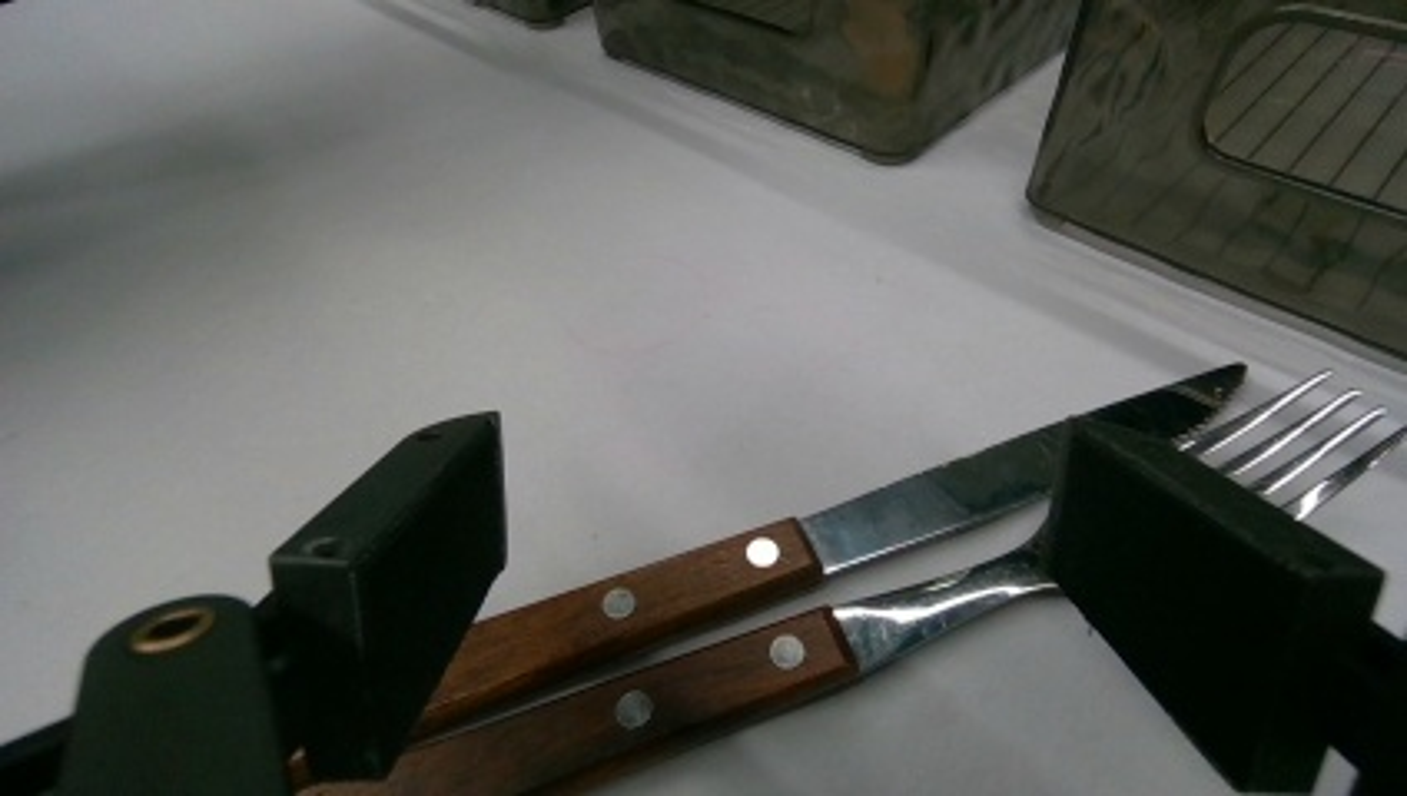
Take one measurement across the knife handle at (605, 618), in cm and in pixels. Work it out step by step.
Actual size ≈ 1.3 cm
Edge pixels: (592, 585), (620, 656)
Apparent size = √((620 - 592)² + (656 - 585)²) = 76 px
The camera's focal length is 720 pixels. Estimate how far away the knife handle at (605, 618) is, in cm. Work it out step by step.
Depth = focal length × actual size / apparent size = 720 × 1.3 / 76 = 12.3 cm
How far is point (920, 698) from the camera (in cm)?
12.1
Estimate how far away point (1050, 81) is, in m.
0.25
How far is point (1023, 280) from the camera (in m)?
0.18
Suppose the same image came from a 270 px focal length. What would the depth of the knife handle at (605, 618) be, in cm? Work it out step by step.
Depth = focal length × actual size / apparent size = 270 × 1.3 / 76 = 4.6 cm
